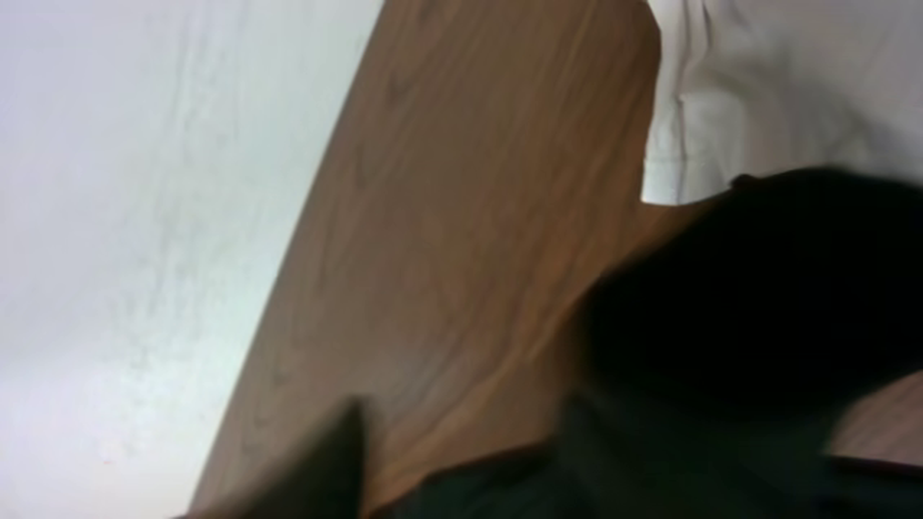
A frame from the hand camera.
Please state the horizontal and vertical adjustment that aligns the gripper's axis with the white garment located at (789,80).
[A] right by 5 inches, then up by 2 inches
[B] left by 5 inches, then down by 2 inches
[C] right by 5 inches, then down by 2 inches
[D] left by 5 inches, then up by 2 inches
[A]

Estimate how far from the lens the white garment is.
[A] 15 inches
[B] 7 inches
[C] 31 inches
[B]

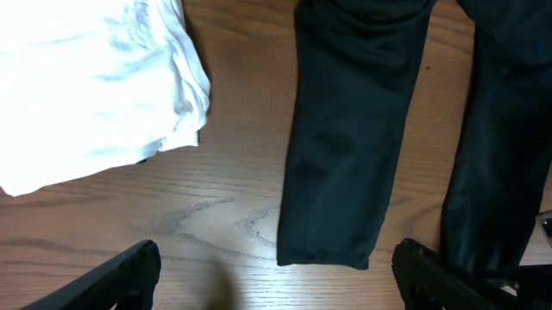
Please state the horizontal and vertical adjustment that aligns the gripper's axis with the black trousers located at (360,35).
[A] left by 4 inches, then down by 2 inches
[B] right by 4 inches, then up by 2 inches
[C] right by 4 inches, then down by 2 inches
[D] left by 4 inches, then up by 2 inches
[B]

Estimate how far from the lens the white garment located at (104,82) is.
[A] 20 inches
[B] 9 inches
[B]

